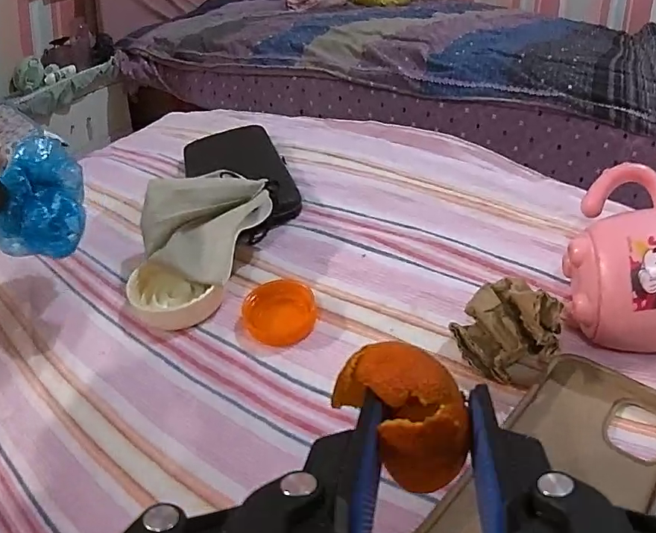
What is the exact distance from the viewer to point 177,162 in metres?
0.415

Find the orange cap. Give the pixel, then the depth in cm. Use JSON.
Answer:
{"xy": [280, 311], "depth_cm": 24.6}

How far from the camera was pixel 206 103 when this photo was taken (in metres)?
1.168

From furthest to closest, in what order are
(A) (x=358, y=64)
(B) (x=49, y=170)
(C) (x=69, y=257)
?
(A) (x=358, y=64) → (C) (x=69, y=257) → (B) (x=49, y=170)

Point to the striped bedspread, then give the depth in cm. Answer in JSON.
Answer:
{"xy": [50, 423], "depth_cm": 19.5}

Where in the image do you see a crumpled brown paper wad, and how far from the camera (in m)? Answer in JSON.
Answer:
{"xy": [508, 331], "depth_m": 0.199}

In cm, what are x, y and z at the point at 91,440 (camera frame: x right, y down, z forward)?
(-11.7, 7.9, 18.8)

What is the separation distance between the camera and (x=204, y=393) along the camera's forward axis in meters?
0.210

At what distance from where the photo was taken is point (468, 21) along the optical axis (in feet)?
3.895

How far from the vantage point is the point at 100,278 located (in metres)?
0.289

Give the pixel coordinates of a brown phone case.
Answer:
(584, 470)

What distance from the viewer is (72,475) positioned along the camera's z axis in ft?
0.564

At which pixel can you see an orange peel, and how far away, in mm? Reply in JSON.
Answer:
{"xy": [415, 423], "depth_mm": 103}

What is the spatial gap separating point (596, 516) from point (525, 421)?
13.2 cm

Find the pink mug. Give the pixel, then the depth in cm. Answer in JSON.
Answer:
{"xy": [643, 276], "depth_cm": 17.1}

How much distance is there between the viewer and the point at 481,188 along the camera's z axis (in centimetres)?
32.2

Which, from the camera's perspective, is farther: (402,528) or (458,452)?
(402,528)

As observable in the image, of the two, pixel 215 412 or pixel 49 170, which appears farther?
pixel 49 170

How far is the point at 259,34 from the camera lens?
1105mm

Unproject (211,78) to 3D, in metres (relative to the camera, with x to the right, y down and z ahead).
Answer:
(-0.322, -0.483, 1.110)

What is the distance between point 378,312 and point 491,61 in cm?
72.2

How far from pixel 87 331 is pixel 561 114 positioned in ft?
2.398

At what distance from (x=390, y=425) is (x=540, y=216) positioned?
24.3cm
